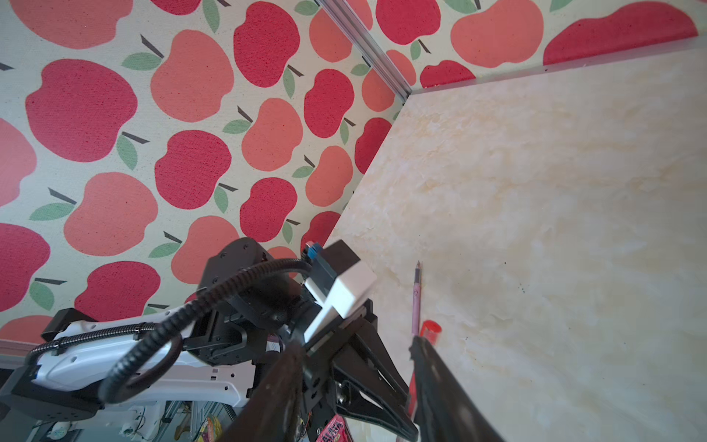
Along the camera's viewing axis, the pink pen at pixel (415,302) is 441 mm out.
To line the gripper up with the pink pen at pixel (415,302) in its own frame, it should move 108 mm right and 249 mm down.
